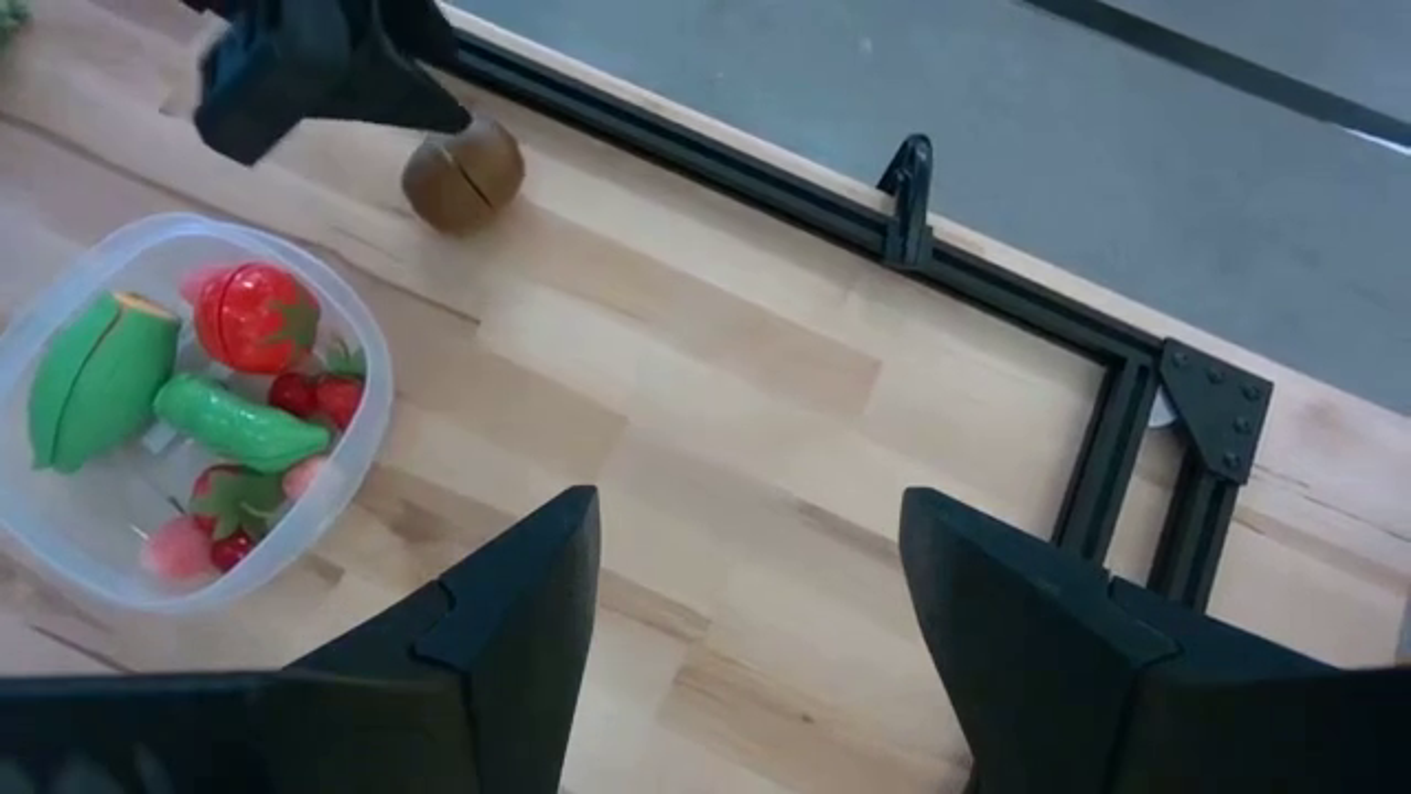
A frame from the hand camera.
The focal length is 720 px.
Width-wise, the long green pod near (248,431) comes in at 2.7 cm.
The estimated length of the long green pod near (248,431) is 7.5 cm.
